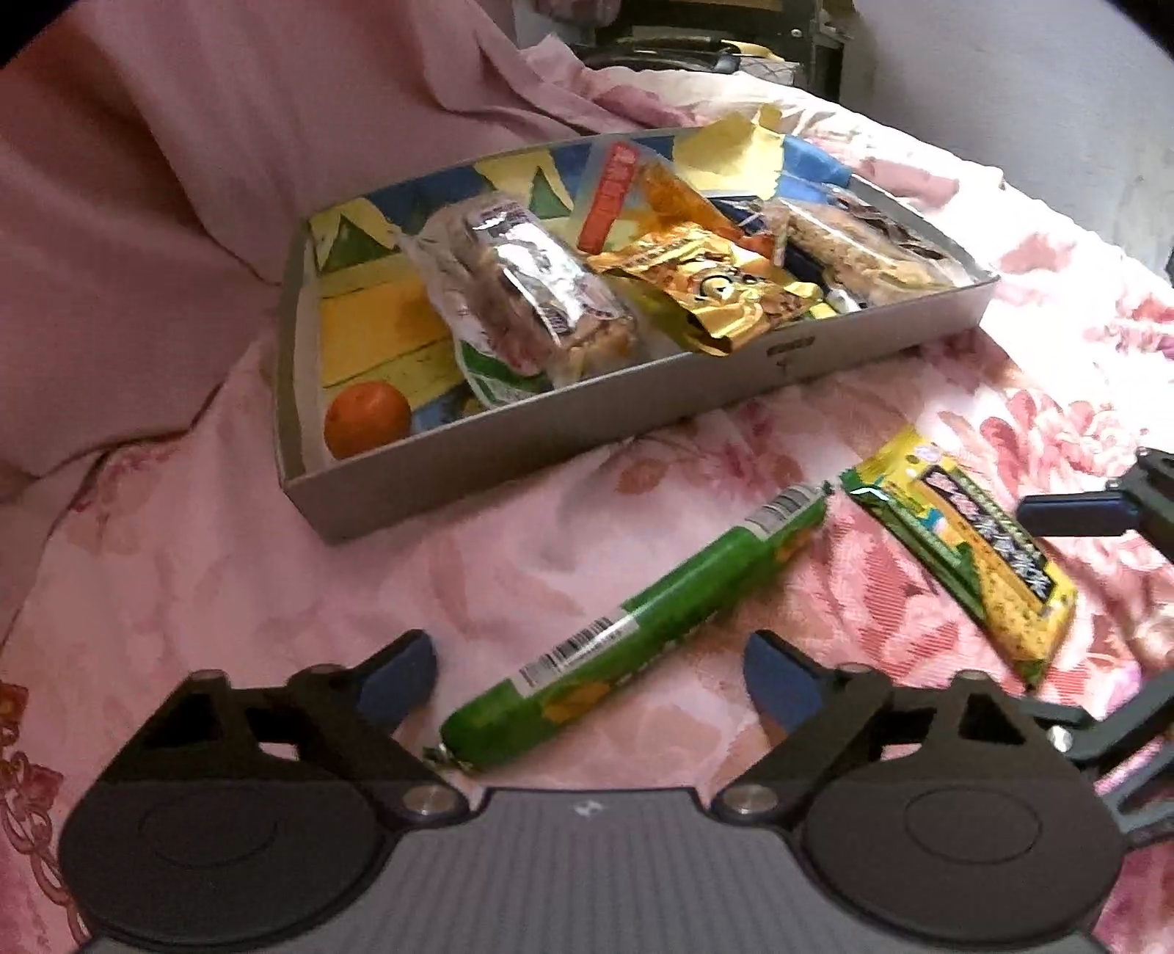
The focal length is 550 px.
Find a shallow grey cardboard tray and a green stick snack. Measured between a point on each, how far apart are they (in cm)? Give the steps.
Shallow grey cardboard tray: pixel (360, 494), depth ≈ 16.5 cm
Green stick snack: pixel (564, 684), depth ≈ 13.4 cm
Gap in the image plane ≈ 8.4 cm
Depth gap = 16.5 - 13.4 = 3.1 cm
Distance = √(gap in the image plane² + depth gap²) = √(8.4² + 3.1²) = 9.0 cm
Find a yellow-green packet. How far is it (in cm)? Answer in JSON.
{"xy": [915, 488], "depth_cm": 17.7}
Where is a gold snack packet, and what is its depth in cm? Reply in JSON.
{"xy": [731, 293], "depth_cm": 17.6}
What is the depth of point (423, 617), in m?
0.156
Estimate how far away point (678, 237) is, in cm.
22.7
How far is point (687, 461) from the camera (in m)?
0.192
